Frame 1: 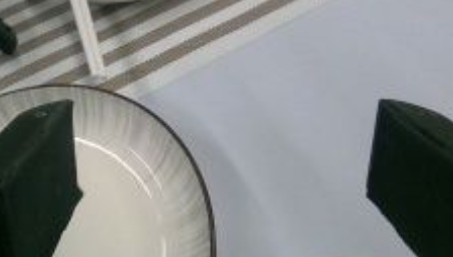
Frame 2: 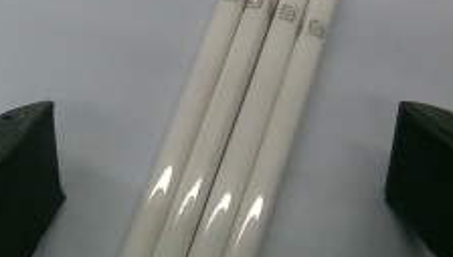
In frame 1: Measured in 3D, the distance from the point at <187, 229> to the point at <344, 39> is 17.0 cm.
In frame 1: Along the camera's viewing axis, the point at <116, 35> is 30.9 cm out.
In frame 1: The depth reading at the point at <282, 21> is 30.9 cm.
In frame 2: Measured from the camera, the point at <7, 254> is 6.5 cm away.
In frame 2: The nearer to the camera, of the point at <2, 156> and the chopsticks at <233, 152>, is the point at <2, 156>.
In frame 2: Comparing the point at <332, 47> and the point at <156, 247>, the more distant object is the point at <332, 47>.
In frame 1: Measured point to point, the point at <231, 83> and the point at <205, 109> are 2.6 cm apart.
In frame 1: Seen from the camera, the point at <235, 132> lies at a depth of 26.6 cm.
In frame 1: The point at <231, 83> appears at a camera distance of 28.4 cm.
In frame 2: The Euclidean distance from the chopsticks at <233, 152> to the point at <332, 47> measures 4.4 cm.
